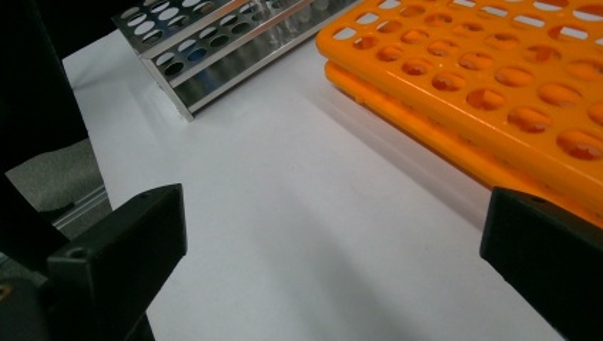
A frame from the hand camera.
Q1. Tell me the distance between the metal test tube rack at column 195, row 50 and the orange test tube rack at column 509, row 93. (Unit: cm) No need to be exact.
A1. 24 cm.

